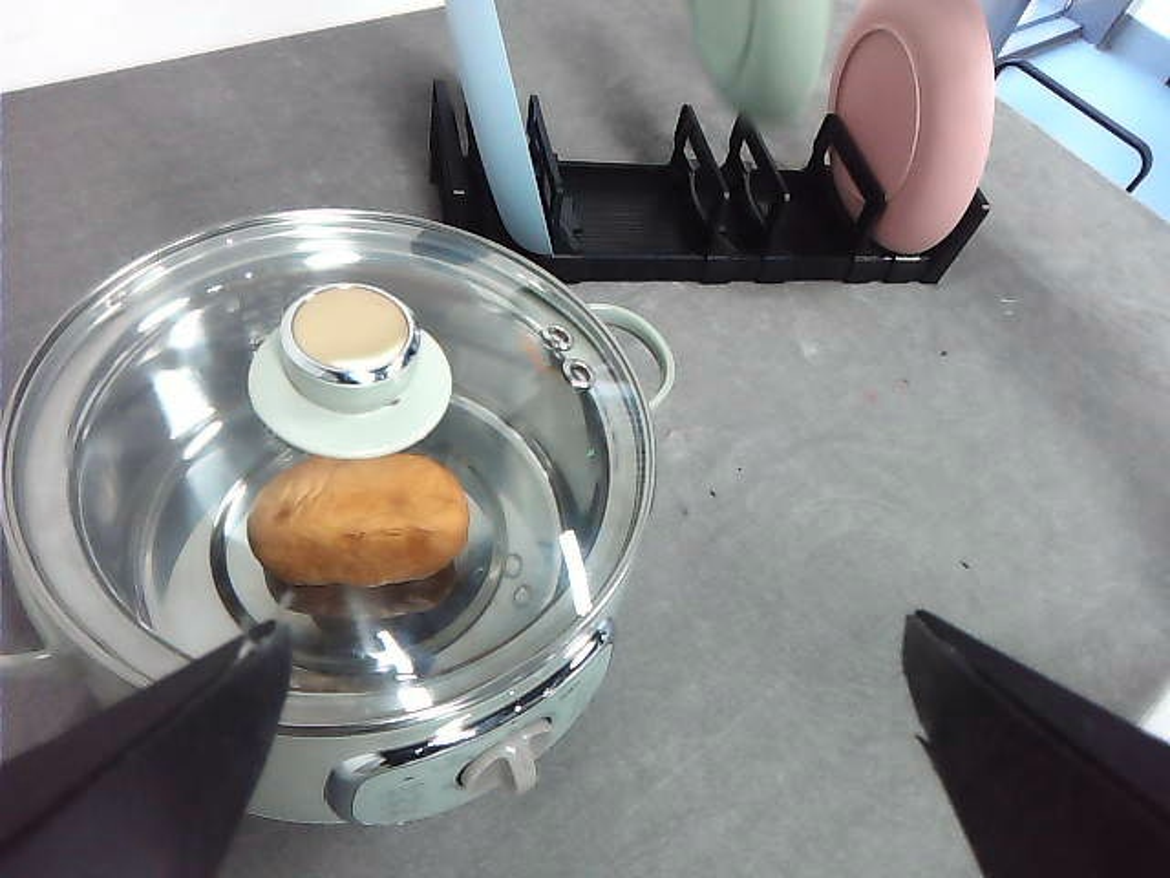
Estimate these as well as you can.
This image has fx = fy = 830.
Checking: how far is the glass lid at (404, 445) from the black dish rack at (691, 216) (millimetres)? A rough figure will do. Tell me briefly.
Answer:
Roughly 425 mm.
